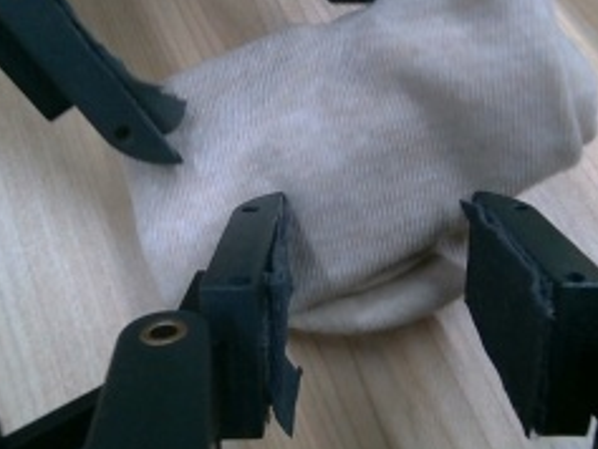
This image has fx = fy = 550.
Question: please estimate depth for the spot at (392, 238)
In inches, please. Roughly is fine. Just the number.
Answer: 4

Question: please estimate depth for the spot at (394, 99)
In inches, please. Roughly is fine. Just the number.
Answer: 4

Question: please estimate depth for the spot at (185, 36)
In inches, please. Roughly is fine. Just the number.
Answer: 6

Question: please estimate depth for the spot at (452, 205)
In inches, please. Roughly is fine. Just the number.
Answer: 4

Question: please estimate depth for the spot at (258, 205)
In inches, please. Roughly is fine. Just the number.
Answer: 3

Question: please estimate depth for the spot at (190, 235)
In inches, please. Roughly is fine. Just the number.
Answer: 4

